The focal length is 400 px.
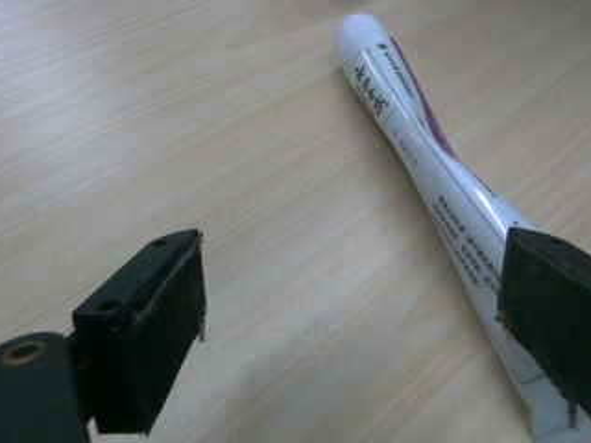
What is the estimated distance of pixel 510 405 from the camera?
12.2cm

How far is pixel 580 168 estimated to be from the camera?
178 millimetres

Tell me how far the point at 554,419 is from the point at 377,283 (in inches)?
2.64

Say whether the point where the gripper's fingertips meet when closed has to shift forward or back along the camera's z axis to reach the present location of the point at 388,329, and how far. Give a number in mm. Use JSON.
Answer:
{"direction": "forward", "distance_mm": 24}

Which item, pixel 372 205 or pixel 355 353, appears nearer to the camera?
pixel 355 353

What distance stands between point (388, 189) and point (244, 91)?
93 mm

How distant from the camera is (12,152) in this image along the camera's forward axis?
185 mm

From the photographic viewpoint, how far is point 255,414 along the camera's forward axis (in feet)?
0.401

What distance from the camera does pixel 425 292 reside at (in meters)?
0.144

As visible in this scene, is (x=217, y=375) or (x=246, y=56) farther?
(x=246, y=56)

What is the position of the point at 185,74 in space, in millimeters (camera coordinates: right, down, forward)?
(-58, -78, 217)

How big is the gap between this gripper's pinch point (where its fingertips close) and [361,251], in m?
0.043

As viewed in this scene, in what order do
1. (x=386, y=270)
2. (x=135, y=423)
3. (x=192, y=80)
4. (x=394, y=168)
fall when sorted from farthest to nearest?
(x=192, y=80) > (x=394, y=168) > (x=386, y=270) > (x=135, y=423)

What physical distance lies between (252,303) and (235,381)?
0.026 m

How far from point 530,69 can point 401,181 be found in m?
0.123

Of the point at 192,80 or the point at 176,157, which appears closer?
the point at 176,157

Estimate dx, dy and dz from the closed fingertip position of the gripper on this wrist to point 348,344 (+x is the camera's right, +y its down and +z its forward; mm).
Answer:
(1, 34, 21)

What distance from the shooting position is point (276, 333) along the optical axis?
0.137 meters

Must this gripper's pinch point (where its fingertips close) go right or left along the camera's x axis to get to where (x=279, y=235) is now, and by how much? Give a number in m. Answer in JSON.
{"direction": "left", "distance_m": 0.023}

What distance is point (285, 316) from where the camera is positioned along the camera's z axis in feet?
0.459

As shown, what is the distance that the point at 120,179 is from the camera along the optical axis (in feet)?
0.574

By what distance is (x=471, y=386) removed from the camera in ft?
0.412

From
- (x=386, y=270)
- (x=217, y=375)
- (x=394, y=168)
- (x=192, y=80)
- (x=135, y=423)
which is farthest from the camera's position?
(x=192, y=80)

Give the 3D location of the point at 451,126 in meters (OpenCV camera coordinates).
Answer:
(0.078, -0.047, 0.194)

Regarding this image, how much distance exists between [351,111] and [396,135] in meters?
0.047

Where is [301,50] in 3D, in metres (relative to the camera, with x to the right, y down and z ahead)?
(0.004, -0.098, 0.229)

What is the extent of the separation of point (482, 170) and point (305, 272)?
3.78 inches
